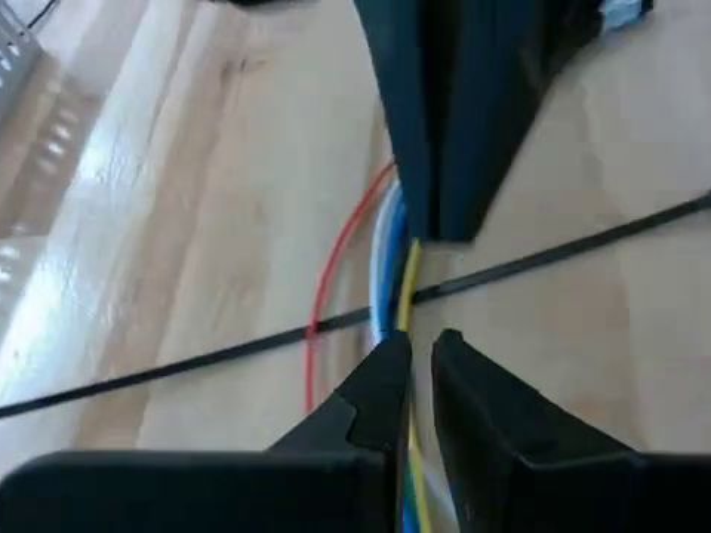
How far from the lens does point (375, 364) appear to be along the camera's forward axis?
0.281 ft

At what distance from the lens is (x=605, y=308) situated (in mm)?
157

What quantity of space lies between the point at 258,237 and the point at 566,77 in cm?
15.2

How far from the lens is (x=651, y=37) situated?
20.6cm

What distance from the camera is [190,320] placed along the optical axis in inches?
7.87

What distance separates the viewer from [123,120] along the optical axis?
0.912 ft

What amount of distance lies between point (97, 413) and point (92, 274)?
6.9 cm

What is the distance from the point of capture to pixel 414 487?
14.7 centimetres

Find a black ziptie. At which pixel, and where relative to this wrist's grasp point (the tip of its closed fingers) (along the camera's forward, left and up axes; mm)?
[179, 367], offset (81, 83, -20)

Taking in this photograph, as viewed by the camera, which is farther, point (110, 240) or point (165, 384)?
point (110, 240)

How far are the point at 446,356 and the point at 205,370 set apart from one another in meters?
0.125

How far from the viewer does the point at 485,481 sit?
6.7 cm

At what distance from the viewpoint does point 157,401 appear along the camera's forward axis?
0.186 m

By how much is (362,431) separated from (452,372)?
1.02 inches

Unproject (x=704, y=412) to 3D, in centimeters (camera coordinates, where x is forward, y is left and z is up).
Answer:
(13.5, -10.2, -4.3)

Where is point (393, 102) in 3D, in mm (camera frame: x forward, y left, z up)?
(89, -7, 30)

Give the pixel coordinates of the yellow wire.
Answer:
(408, 302)

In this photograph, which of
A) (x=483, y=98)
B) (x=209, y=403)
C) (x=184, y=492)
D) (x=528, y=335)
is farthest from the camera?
(x=209, y=403)

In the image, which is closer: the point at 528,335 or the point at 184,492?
the point at 184,492
